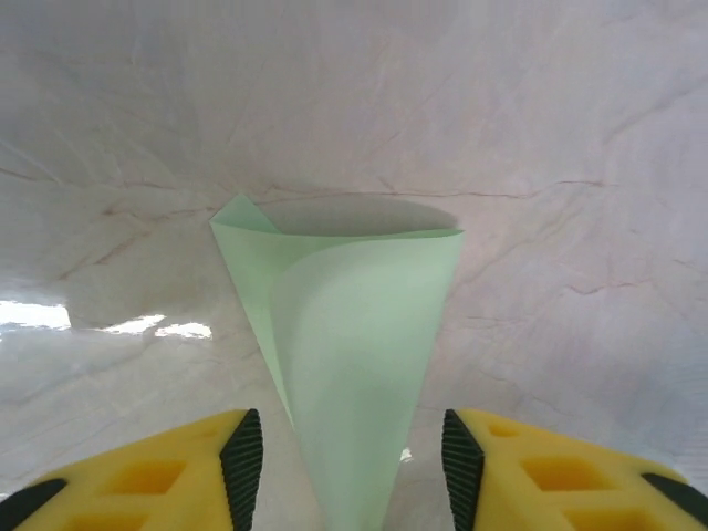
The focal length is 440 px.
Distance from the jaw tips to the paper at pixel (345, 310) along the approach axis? 5.0 cm
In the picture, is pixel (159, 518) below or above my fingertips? below
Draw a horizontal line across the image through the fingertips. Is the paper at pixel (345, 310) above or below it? above
